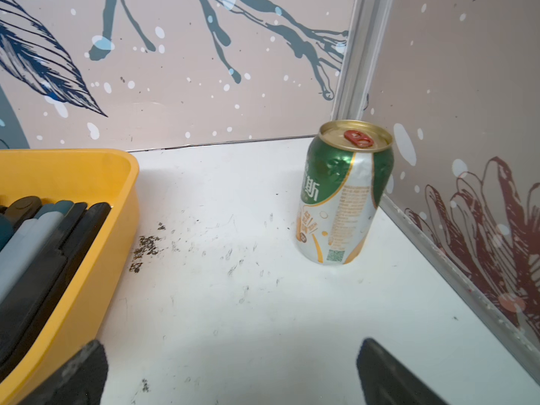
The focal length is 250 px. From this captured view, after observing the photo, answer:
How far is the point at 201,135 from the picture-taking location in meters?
0.47

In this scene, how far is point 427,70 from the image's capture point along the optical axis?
342 mm

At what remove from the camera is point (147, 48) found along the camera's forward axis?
0.38 meters

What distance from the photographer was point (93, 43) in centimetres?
35.3

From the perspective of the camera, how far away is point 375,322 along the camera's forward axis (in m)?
0.22

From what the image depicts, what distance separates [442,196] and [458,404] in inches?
8.56

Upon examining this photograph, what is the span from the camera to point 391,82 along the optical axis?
1.326ft

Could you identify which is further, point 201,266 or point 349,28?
point 349,28

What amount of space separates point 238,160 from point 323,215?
0.22 meters

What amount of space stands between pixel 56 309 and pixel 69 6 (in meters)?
0.41

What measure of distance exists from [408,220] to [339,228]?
0.744 feet

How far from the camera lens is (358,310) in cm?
22.7

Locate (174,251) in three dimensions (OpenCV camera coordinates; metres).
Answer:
(-0.101, 0.048, 0.253)

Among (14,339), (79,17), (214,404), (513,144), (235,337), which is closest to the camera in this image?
(14,339)

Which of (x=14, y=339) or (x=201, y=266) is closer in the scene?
(x=14, y=339)

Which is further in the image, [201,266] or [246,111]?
[246,111]

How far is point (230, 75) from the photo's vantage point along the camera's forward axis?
1.414 ft

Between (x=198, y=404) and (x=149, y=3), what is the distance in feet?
1.49

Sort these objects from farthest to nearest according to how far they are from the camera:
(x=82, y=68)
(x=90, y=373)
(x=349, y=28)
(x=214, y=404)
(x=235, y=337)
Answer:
(x=349, y=28), (x=82, y=68), (x=235, y=337), (x=214, y=404), (x=90, y=373)

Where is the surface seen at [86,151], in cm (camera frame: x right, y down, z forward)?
(-20.0, -5.2, 25.1)

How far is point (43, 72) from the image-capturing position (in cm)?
34.9

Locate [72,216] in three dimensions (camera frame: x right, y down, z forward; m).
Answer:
(-0.173, 0.011, 0.199)

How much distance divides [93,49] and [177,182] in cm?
23.7
